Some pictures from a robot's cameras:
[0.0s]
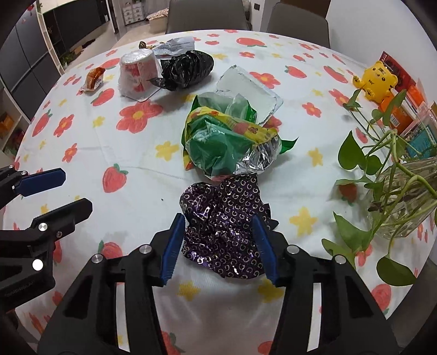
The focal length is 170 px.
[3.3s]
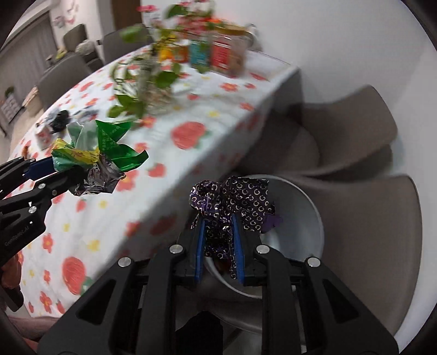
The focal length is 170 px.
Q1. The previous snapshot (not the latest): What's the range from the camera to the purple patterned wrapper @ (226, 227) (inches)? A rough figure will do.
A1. 4

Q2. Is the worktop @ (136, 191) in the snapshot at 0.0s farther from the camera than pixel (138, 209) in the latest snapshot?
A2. no

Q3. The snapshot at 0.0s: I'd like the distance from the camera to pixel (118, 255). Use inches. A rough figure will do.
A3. 5

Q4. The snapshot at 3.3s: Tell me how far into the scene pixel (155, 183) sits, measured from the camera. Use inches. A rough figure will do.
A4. 11

